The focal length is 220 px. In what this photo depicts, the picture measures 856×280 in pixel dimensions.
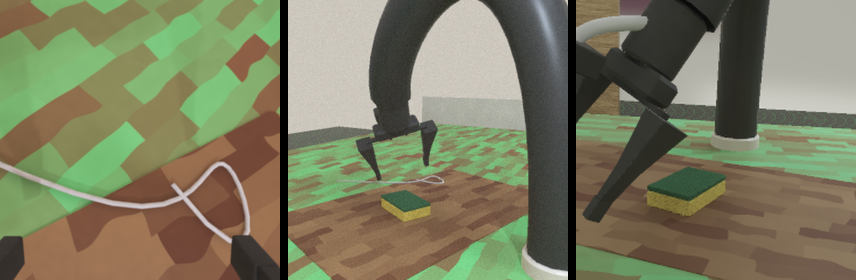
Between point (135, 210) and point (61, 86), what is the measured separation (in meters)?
0.119

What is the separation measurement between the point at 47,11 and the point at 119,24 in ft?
0.233

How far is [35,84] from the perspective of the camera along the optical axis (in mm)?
183

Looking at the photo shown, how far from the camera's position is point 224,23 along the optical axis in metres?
0.279

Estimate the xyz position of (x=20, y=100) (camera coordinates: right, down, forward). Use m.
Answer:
(-0.095, -0.031, 0.174)

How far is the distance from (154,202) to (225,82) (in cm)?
15.3

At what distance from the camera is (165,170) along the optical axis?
0.183 meters

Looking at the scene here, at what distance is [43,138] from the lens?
16.8 cm

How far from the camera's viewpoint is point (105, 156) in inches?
6.91

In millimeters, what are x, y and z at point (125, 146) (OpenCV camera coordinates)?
(-12, 5, 183)

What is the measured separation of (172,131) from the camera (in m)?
0.201

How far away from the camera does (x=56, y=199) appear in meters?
0.155

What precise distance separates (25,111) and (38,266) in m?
0.110

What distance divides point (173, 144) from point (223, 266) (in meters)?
0.100

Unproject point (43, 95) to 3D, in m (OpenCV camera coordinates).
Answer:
(-0.080, -0.037, 0.181)

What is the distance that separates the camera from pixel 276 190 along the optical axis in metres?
0.205

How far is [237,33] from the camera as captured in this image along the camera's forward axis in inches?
10.94
